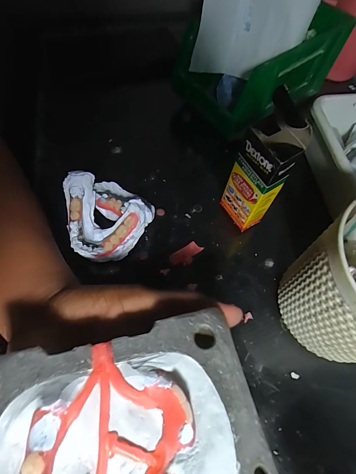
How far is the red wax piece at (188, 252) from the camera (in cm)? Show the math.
Edges: (172, 265), (202, 246)
Physical size: about 3.2 cm
Apparent size = sqrt((202 - 172)^2 + (265 - 246)^2) = 36 px
Focal length: about 280 px
Depth = focal length * physical size / apparent size = 280 * 3.2 / 36 = 24.9 cm
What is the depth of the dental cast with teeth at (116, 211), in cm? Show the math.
Edges: (67, 215), (154, 215)
Physical size: about 7.8 cm
Apparent size = 154 - 67 = 87 px
Depth = focal length * physical size / apparent size = 280 * 7.8 / 87 = 25.1 cm
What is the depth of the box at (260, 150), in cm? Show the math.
Edges: (297, 107), (229, 216)
Physical size: about 10.6 cm
Apparent size = sqrt((297 - 229)^2 + (216 - 107)^2) = 128 px
Depth = focal length * physical size / apparent size = 280 * 10.6 / 128 = 23.2 cm
